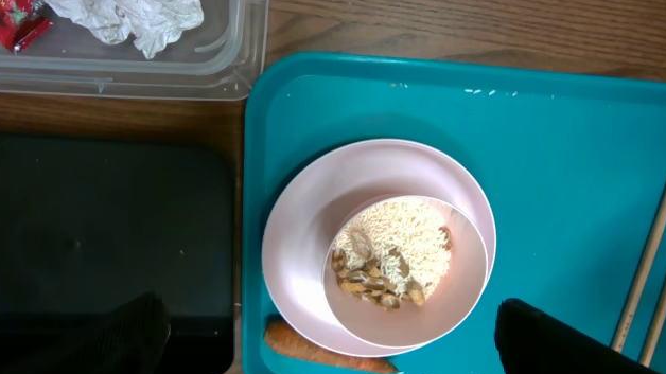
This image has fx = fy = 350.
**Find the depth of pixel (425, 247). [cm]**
About 27.1cm.

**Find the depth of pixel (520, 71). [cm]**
About 25.6cm.

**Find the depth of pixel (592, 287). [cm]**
About 31.6cm.

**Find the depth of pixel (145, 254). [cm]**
About 27.8cm.

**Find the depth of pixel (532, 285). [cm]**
About 31.1cm.

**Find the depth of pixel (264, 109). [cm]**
About 25.6cm.

